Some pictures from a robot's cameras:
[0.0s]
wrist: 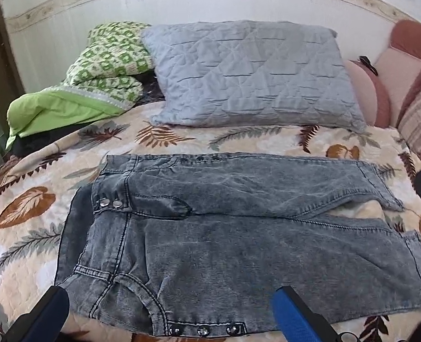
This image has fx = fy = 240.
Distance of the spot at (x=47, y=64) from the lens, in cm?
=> 95 centimetres
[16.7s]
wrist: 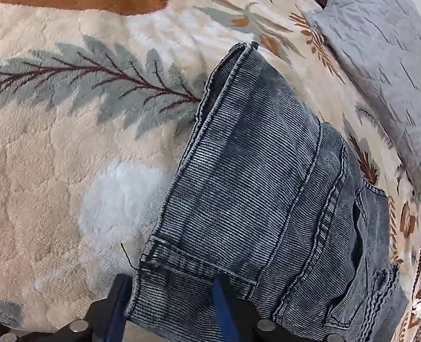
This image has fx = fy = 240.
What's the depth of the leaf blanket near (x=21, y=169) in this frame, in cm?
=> 9 centimetres
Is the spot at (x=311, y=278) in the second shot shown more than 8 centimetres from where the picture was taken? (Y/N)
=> Y
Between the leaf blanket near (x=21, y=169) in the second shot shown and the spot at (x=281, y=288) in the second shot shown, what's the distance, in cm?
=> 16 centimetres
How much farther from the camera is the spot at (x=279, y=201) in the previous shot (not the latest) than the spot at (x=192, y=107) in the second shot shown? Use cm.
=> 24 centimetres
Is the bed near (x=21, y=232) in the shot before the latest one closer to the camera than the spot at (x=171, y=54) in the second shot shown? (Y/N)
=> N
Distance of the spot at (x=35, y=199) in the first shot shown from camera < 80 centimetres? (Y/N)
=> Y
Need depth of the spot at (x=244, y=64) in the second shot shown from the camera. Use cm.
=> 13 centimetres
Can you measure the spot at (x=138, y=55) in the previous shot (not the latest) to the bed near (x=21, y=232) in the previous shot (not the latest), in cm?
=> 63 centimetres
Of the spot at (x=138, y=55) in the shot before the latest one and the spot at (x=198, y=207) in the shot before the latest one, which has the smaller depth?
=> the spot at (x=198, y=207) in the shot before the latest one
